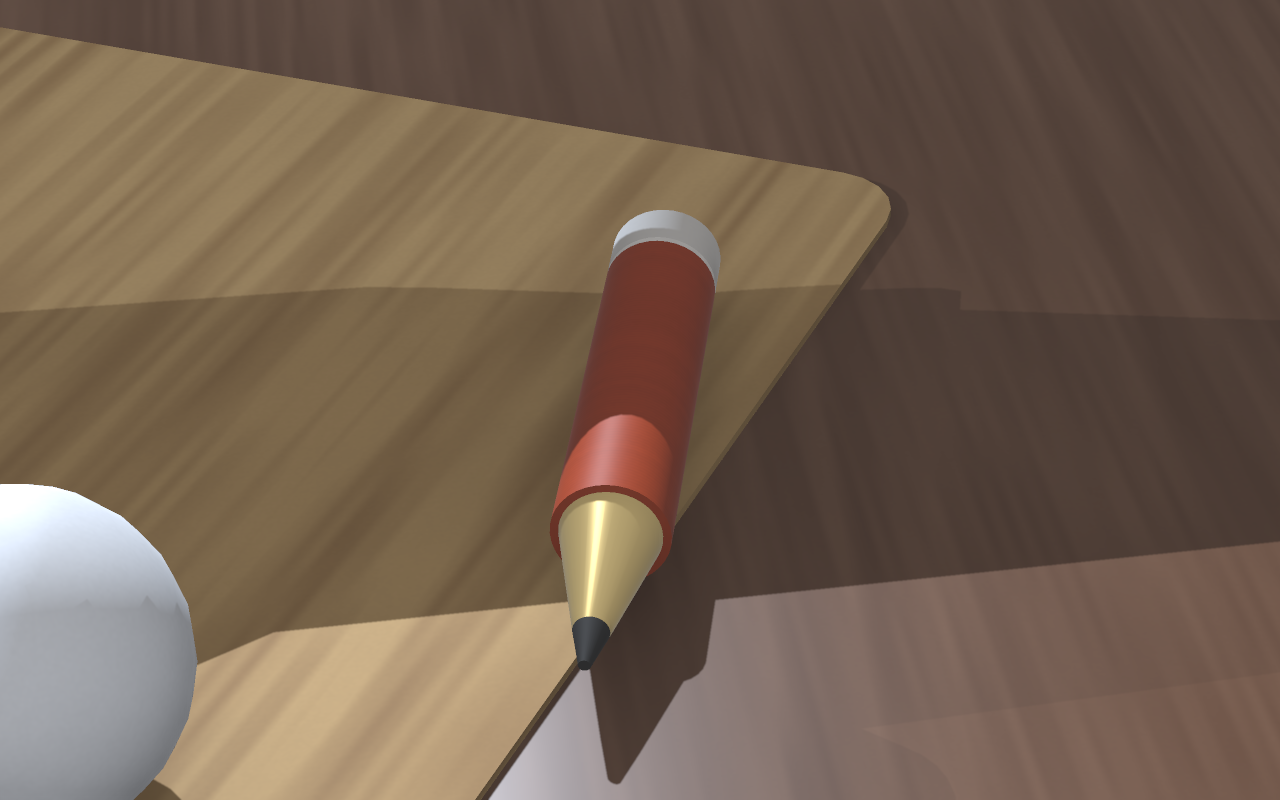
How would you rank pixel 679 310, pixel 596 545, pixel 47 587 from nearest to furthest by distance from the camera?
pixel 47 587
pixel 596 545
pixel 679 310

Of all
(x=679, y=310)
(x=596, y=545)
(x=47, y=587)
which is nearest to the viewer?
(x=47, y=587)

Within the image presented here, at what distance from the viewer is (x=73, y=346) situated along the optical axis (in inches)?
18.36

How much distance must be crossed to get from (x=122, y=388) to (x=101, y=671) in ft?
0.358

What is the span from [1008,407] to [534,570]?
74 millimetres

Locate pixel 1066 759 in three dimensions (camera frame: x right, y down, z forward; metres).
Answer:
(0.052, 0.044, 0.379)

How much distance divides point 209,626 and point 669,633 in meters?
0.060

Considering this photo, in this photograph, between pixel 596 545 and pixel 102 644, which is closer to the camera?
pixel 102 644

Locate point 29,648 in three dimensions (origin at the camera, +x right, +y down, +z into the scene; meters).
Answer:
(-0.068, 0.028, 0.349)

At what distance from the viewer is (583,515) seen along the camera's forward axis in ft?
1.316

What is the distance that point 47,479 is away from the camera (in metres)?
0.438

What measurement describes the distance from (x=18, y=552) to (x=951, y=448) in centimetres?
13.9

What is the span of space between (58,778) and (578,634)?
69 millimetres

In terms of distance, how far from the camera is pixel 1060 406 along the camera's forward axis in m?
0.441

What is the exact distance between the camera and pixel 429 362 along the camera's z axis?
1.500ft

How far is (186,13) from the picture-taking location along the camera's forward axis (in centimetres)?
55.7

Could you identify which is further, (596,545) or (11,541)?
(596,545)

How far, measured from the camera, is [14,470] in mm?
440

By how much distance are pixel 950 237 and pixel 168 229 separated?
0.403 feet

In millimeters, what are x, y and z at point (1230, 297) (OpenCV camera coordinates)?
(87, -15, 461)

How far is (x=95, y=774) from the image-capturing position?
0.356m

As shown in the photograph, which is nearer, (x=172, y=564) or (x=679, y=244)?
(x=172, y=564)

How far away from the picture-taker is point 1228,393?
17.36 inches
